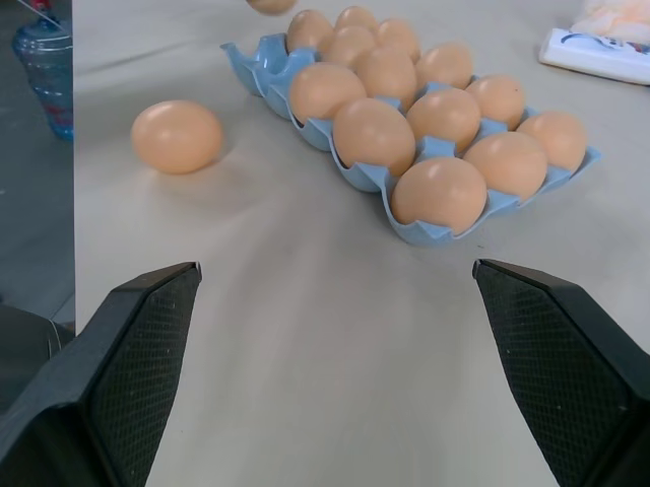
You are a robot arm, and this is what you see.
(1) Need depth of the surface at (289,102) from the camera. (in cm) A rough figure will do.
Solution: 25 cm
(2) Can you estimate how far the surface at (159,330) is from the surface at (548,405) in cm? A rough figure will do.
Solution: 7 cm
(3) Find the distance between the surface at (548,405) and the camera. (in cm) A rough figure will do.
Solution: 7 cm
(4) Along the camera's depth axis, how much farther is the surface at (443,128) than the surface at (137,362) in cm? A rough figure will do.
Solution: 16 cm
